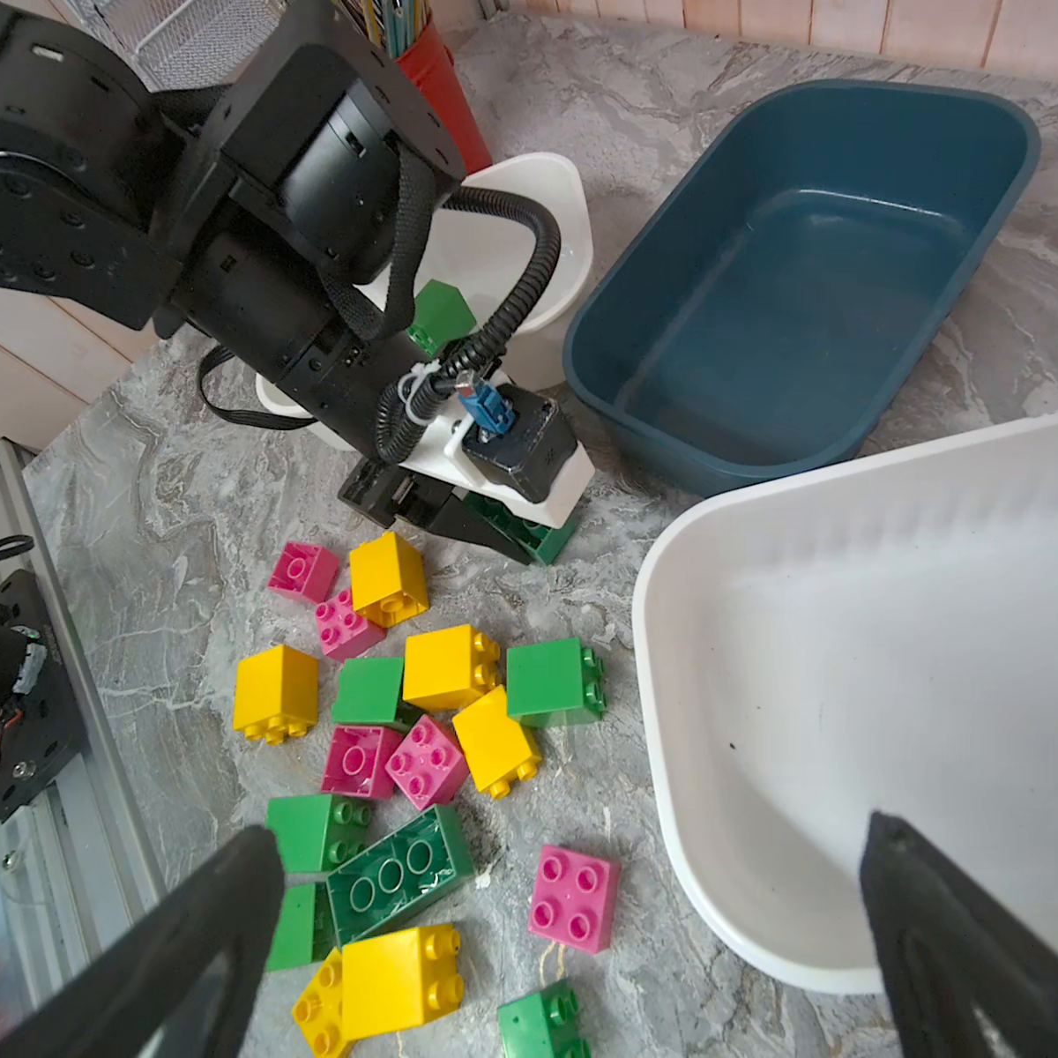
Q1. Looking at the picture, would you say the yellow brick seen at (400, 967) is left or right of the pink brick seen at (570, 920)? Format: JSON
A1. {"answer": "left"}

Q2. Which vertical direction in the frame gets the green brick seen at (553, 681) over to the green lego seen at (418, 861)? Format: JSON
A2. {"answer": "down"}

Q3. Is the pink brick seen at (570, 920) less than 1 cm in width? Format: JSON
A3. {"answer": false}

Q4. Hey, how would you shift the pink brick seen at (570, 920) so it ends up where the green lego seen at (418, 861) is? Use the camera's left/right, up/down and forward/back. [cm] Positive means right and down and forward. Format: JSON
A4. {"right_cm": -7.1, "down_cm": -0.3, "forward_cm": 3.6}

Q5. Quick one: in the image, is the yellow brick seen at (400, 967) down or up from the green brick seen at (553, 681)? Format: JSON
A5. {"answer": "down"}

